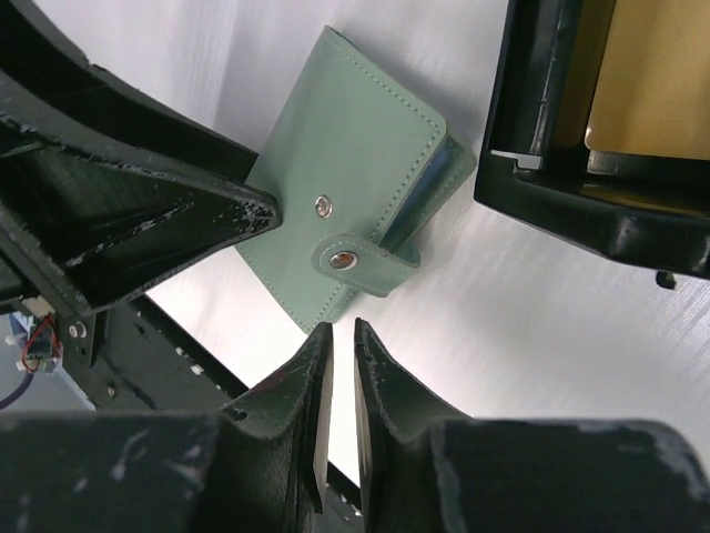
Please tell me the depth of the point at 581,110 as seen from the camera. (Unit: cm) 12.1
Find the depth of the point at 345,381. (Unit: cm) 21.7
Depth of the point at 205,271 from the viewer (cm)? 25.8
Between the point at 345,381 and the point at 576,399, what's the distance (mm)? 104
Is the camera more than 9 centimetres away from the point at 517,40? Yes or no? Yes.
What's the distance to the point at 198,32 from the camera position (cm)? 22.2
